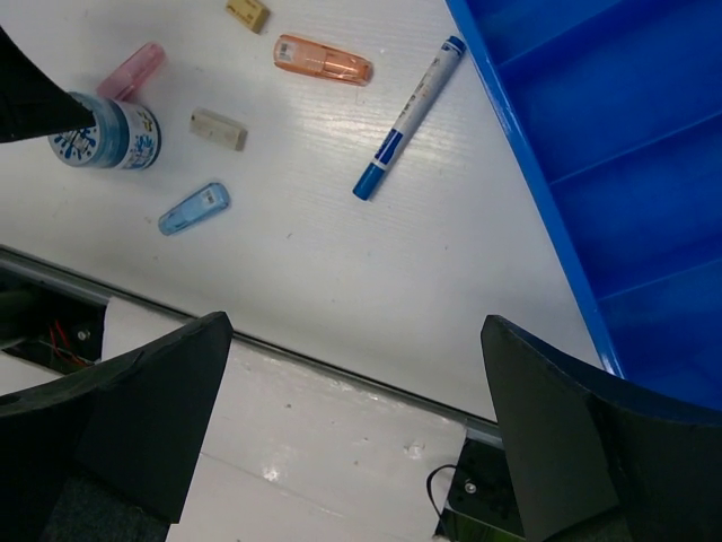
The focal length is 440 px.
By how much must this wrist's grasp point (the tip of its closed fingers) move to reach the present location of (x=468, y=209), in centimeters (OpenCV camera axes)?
(8.5, -6.7, 21.1)

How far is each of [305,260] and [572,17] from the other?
0.29m

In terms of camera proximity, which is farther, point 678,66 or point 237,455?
point 237,455

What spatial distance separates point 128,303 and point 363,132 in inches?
12.53

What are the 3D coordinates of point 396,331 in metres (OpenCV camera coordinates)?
(0.023, 0.057, 0.397)

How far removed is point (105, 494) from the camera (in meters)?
0.08

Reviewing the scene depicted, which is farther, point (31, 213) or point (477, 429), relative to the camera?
point (31, 213)

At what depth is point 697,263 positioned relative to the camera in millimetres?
304

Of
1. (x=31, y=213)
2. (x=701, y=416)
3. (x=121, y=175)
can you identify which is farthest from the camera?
(x=31, y=213)

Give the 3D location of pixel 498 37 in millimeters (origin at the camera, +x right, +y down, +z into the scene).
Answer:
(95, -173, 330)

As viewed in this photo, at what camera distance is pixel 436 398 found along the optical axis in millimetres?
398

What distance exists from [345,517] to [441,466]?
0.13 m

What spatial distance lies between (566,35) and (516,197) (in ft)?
0.38

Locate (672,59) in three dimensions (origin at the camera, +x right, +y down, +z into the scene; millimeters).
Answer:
(206, -142, 299)

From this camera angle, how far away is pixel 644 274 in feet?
0.99

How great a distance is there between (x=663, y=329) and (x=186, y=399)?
0.34 m

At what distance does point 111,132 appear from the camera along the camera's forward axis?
383 millimetres

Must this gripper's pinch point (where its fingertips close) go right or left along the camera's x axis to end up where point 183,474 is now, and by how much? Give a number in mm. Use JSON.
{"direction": "left", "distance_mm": 43}

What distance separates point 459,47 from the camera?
1.101 feet

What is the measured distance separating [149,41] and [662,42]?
43.5cm

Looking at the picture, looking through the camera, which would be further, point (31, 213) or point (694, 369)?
point (31, 213)

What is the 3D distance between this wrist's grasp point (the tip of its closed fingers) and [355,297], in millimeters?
254

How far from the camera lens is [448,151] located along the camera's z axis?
0.36 metres

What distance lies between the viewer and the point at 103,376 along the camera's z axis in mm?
91

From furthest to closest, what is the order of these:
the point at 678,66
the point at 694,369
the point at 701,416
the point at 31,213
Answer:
the point at 31,213 > the point at 694,369 > the point at 678,66 > the point at 701,416

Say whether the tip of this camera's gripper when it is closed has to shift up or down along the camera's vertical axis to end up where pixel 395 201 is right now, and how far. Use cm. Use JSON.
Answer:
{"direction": "up", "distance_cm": 7.5}

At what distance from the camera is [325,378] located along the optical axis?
42.2 centimetres
